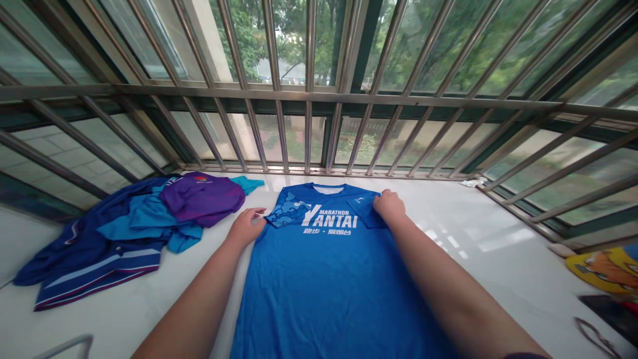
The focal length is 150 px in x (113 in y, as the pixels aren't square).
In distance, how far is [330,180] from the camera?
2.479ft

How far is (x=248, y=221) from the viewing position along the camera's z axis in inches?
17.26

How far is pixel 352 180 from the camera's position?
0.75 meters

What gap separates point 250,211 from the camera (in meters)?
0.48

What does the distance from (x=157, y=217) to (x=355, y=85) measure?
0.79 m

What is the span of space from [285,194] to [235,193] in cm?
18.4

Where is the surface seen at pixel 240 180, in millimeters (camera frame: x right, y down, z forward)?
(-315, 35, 657)

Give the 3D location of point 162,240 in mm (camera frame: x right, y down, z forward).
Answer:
(-431, 248, 438)

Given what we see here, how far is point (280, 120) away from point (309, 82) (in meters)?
0.17

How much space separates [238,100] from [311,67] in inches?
11.24

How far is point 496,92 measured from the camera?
0.52 meters

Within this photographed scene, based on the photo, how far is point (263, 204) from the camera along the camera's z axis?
850mm

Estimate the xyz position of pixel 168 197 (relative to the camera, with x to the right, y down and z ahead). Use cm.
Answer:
(-42.4, 8.9, 44.9)

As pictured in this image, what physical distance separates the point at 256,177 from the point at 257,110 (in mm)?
380

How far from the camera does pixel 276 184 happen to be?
842 mm

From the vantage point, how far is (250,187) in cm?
65.1

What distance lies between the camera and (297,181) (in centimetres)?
82.0
